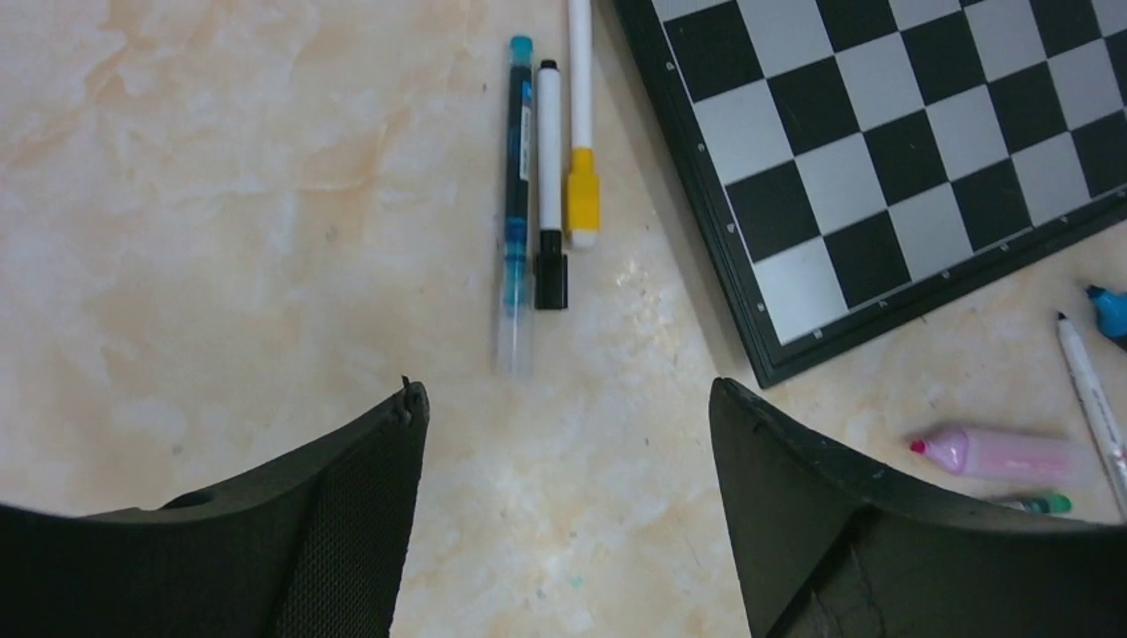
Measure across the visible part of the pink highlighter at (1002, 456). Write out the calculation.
Real size ≈ 2.3 cm
Opposite edges: (999, 479), (1006, 432)
Apparent size = √((1006 - 999)² + (479 - 432)²) = 48 px
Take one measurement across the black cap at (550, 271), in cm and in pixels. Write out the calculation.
Real size ≈ 3.2 cm
Opposite edges: (550, 230), (550, 309)
Apparent size = 309 - 230 = 79 px
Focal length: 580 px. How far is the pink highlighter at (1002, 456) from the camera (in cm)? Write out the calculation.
Distance = focal length × real size / apparent size = 580 × 2.3 / 48 = 27.8 cm
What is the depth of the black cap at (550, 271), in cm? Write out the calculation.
Distance = focal length × real size / apparent size = 580 × 3.2 / 79 = 23.5 cm
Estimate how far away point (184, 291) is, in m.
0.218
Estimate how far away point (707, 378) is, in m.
0.260
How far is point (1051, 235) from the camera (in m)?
0.272
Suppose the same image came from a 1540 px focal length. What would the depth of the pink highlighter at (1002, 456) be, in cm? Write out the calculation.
Distance = focal length × real size / apparent size = 1540 × 2.3 / 48 = 73.8 cm
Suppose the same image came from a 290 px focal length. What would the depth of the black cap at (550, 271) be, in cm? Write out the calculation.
Distance = focal length × real size / apparent size = 290 × 3.2 / 79 = 11.7 cm
